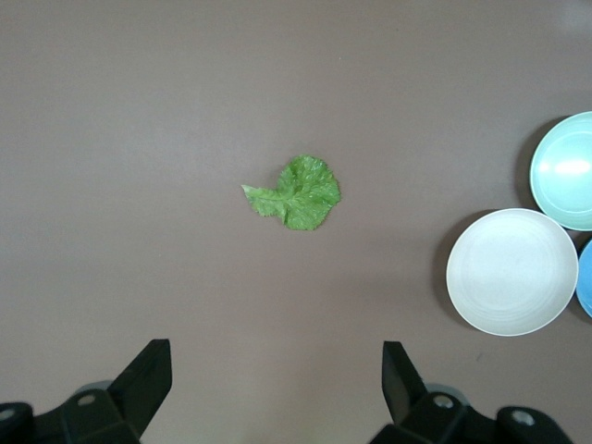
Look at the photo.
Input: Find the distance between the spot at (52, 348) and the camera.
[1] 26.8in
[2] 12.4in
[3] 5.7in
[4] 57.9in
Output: 1
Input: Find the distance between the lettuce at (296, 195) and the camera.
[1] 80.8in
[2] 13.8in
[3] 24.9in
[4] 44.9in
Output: 3
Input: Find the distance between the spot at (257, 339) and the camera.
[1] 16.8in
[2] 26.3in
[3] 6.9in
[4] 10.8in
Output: 2
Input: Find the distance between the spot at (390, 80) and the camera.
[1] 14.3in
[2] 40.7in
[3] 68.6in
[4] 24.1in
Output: 4
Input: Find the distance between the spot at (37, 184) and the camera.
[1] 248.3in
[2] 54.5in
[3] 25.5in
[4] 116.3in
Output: 3
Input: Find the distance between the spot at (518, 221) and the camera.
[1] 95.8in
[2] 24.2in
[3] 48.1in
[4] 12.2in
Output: 2
